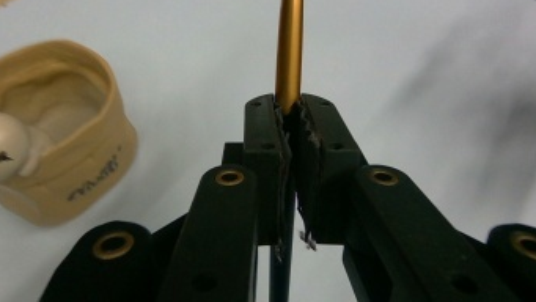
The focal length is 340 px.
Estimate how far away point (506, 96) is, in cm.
31.3
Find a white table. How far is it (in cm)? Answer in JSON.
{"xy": [425, 82], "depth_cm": 30.9}
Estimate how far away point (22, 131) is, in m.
0.14
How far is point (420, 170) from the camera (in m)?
0.26
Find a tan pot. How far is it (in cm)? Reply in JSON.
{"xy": [51, 153], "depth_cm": 15.0}
